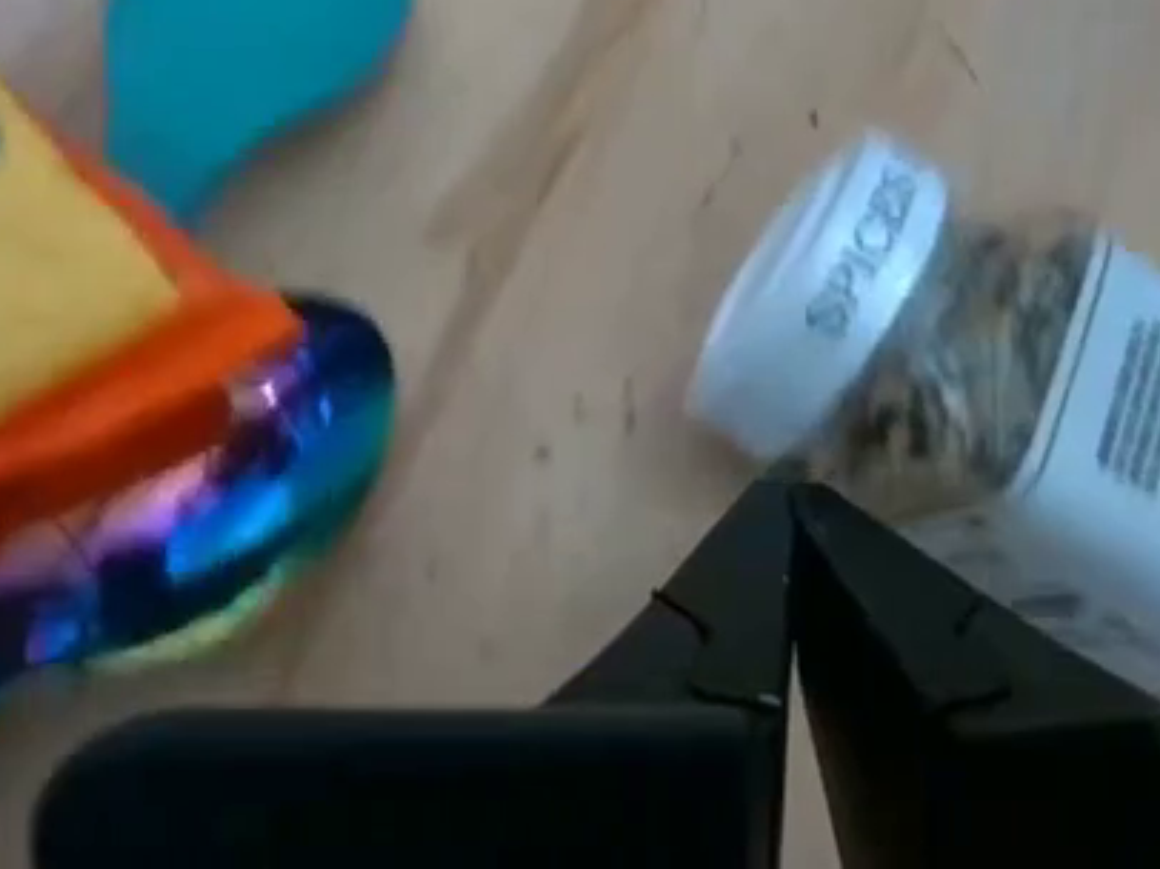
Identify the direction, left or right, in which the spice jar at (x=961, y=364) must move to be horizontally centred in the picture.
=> Left
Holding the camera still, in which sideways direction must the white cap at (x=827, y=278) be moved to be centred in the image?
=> Left
